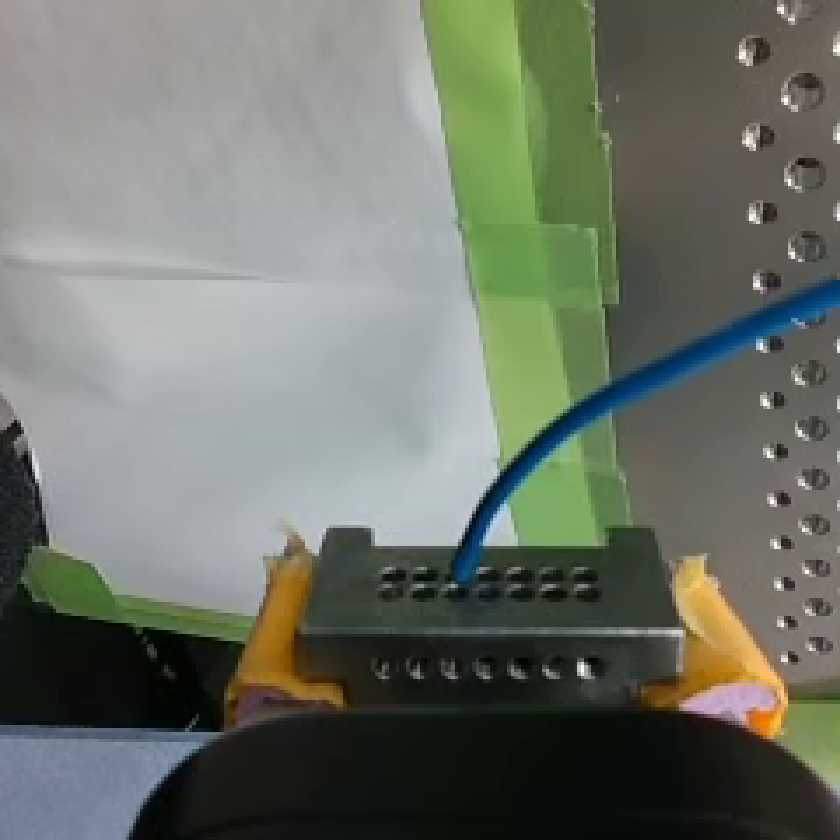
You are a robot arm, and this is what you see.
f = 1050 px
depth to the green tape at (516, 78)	26cm
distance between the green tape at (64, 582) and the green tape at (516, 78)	39cm
